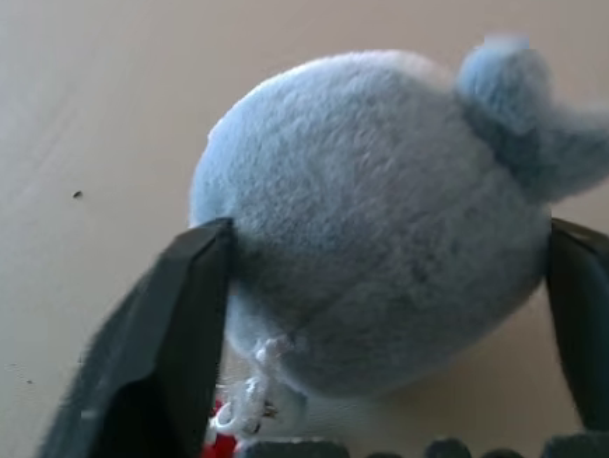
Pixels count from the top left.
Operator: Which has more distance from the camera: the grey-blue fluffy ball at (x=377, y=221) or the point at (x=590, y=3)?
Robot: point at (x=590, y=3)
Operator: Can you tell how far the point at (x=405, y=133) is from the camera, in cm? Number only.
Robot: 10.3
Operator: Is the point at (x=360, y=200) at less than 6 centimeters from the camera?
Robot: no
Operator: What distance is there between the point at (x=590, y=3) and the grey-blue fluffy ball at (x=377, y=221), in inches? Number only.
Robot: 6.5
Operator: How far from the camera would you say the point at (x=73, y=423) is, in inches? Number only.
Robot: 2.8
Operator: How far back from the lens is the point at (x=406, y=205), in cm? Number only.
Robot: 10.2
